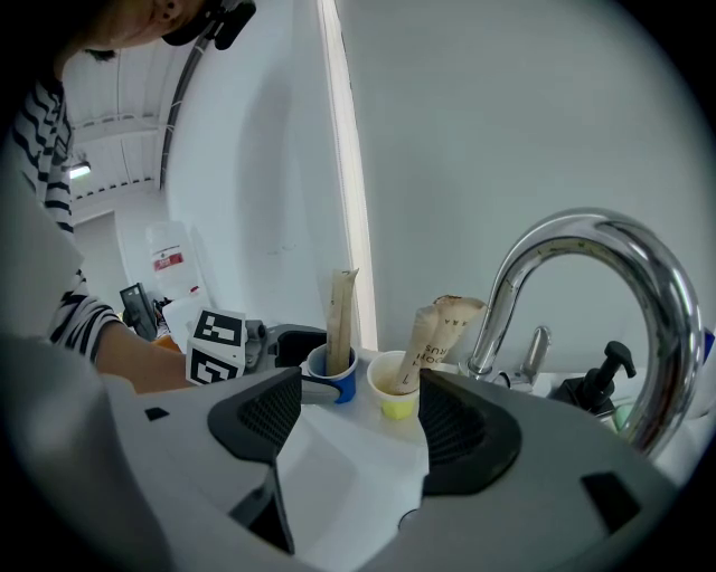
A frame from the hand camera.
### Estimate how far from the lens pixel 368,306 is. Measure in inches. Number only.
17.8

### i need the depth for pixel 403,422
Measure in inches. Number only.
7.7

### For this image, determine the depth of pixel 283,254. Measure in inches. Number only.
13.3

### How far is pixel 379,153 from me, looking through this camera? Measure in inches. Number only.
12.5

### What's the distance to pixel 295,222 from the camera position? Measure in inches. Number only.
11.3

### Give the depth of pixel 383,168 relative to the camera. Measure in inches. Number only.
12.9

